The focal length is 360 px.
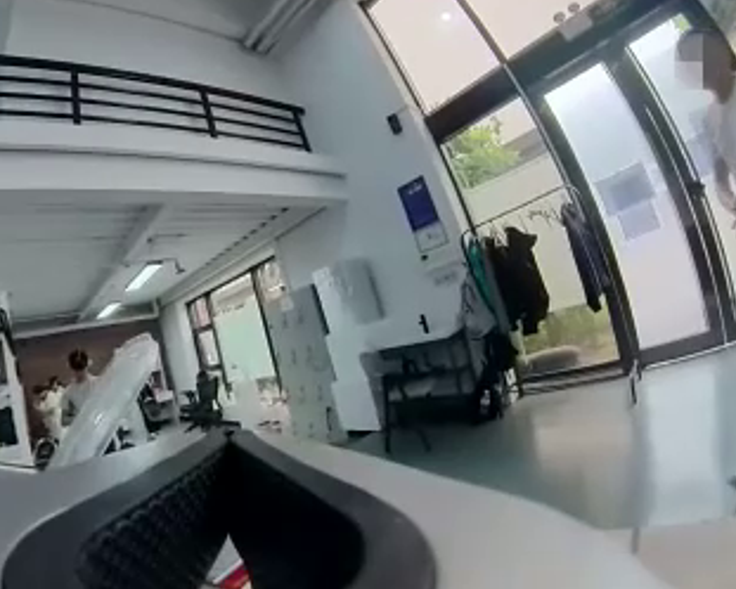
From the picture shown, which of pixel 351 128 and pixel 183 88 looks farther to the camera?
pixel 351 128

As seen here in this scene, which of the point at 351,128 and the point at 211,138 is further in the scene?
the point at 351,128

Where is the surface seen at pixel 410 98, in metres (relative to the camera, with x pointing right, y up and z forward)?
(0.516, 1.897, 3.375)

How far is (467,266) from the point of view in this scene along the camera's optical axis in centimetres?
312.8

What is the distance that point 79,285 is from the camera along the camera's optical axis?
376.9cm

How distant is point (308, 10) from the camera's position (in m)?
3.592

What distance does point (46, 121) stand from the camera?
1691mm

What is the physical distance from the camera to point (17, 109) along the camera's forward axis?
1.528 m

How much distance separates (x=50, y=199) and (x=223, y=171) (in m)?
1.390

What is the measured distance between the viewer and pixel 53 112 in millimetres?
1747

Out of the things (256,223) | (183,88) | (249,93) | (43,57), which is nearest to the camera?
(43,57)

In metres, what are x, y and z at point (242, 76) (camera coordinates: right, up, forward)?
(-1.283, 2.515, 3.487)

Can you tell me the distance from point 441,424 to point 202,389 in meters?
3.385

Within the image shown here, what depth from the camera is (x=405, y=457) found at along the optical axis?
263.7 centimetres

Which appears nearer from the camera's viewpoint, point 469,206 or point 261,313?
point 469,206

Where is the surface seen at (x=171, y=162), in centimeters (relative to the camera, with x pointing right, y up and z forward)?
(-141.9, 100.7, 227.4)

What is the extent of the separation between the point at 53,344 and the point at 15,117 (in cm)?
411.1

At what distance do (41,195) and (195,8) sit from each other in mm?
3154

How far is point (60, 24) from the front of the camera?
6.165 ft

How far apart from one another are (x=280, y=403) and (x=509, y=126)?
4.240m

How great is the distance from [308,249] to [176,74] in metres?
2.452

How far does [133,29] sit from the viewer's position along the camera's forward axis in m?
2.496

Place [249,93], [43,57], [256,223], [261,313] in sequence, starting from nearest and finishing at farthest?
[43,57] < [249,93] < [256,223] < [261,313]
